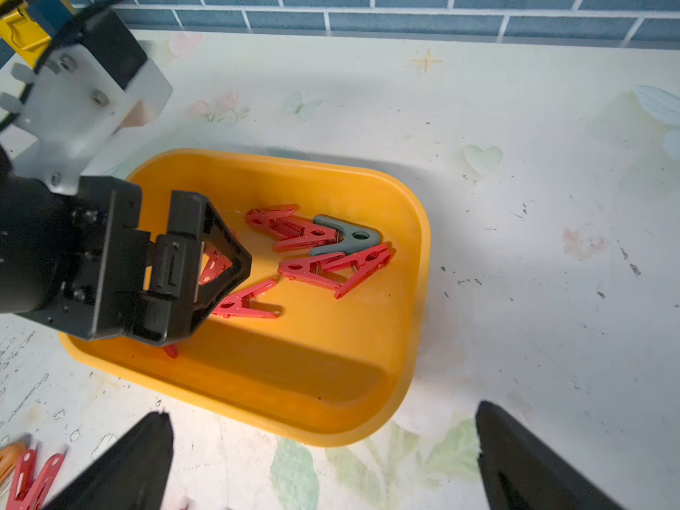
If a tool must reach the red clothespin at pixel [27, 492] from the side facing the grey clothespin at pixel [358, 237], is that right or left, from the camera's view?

right

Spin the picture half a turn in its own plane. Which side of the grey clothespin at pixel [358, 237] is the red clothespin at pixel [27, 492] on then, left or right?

right

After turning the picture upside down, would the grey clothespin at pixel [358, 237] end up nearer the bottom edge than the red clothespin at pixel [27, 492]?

yes

